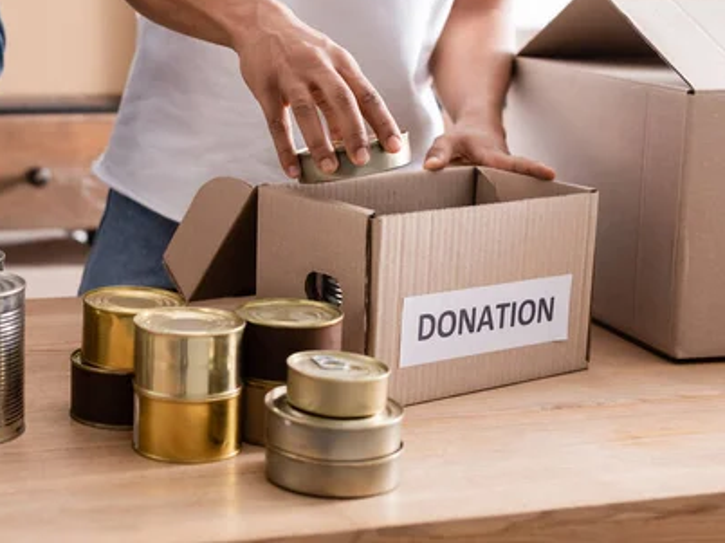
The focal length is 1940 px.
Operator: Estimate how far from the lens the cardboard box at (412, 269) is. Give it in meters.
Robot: Around 1.38 m.
